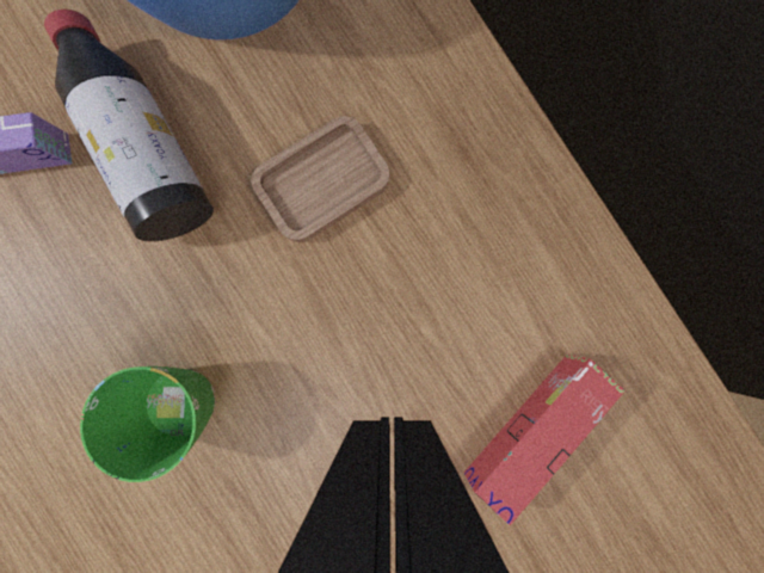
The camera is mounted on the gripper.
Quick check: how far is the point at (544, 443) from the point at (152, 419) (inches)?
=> 11.5in
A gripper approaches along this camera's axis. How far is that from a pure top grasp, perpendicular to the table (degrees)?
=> 3°
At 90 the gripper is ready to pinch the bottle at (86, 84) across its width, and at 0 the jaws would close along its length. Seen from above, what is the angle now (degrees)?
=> 61°
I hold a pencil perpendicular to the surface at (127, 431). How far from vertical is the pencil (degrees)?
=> 78°
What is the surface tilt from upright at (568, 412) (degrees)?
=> 90°
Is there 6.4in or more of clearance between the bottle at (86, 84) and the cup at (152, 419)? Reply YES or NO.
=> NO
